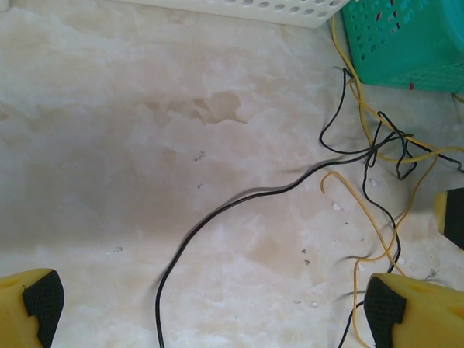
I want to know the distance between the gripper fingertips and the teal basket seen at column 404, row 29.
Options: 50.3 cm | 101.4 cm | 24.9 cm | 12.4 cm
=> 24.9 cm
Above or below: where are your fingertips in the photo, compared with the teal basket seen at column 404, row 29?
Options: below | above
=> below
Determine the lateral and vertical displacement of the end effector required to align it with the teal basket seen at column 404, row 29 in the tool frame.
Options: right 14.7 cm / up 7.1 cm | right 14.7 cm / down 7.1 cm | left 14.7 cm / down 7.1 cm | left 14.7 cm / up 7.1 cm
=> right 14.7 cm / up 7.1 cm
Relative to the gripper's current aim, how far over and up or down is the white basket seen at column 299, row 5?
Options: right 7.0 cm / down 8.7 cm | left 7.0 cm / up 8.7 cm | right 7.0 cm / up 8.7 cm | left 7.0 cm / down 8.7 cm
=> right 7.0 cm / up 8.7 cm
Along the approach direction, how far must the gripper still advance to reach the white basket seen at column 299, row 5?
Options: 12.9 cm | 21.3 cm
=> 21.3 cm
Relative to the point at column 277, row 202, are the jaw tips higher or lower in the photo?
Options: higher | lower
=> lower
